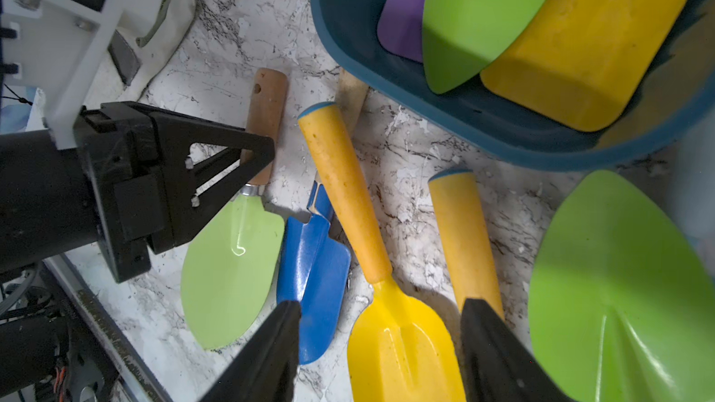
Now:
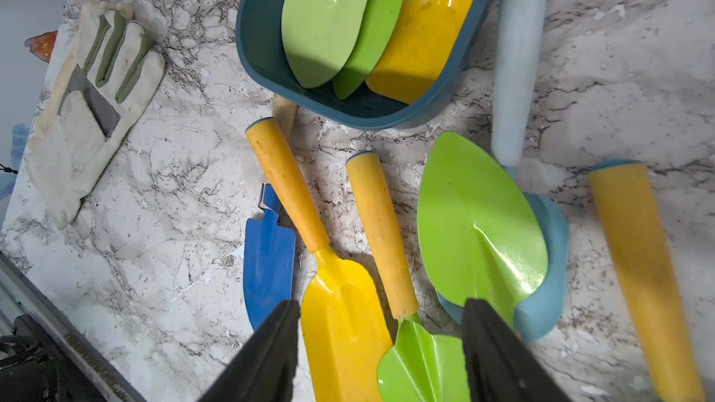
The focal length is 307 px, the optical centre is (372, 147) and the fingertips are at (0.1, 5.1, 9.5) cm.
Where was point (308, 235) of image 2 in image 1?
[369, 263]
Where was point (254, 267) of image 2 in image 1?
[293, 273]
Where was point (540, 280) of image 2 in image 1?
[709, 399]
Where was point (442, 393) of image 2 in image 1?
out of view
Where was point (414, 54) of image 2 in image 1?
[556, 43]
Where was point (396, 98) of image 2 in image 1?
[525, 103]
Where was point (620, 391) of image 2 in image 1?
out of view
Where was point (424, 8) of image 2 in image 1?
out of view
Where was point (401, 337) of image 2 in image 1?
out of view
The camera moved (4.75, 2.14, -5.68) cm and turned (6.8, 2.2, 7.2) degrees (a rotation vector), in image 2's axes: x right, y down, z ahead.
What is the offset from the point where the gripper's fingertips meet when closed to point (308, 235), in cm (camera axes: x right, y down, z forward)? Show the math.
In image 1: (369, 263)
Lens distortion: small
Corrected for the turn = (369, 263) rotated by (-6.8, -2.2, -7.2) degrees = (374, 307)
Disparity in y = 307 - 235 = 72 px
Pixels from centre = 307 - 147 = 160 px
Depth = (focal length * move down - pixels from centre * move ahead) / disparity = (307 * 2.14 - 160 * (-5.68)) / 72 = (656.98 - (-908.8)) / 72 = 1565.78 / 72 = 21.7 cm
Right of the camera ≈ -4.5 cm
Down from the camera ≈ 5.9 cm
Offset = (right, down, depth) - fingertips = (-4.5, 5.9, 21.7) - (0.1, 5.1, 9.5) = (-4.6, 0.8, 12.2) cm
Between the fingers? no
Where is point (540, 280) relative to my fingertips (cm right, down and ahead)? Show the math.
In image 1: (709, 399)
Lens distortion: small
Corrected for the turn = (709, 399) rotated by (-6.8, -2.2, -7.2) degrees = (749, 404)
Disparity in x = 749 - 540 = 209 px
Pixels from centre = 749 - 372 = 377 px
Depth = (focal length * move right - pixels from centre * move ahead) / disparity = (307 * 4.75 - 377 * (-5.68)) / 209 = (1458.25 - (-2141.36)) / 209 = 3599.61 / 209 = 17.2 cm
Right of the camera ≈ 9.5 cm
Down from the camera ≈ 7.0 cm
Offset = (right, down, depth) - fingertips = (9.5, 7.0, 17.2) - (0.1, 5.1, 9.5) = (9.4, 1.9, 7.7) cm
Between the fingers? no
